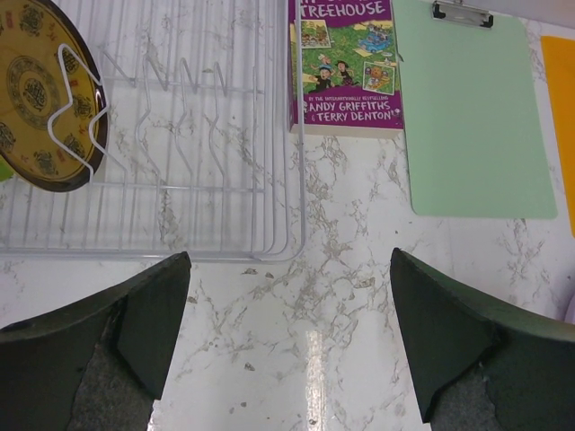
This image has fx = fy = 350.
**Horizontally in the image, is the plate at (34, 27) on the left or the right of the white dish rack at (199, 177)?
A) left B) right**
A) left

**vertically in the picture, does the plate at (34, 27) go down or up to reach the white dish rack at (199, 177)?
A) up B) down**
B) down

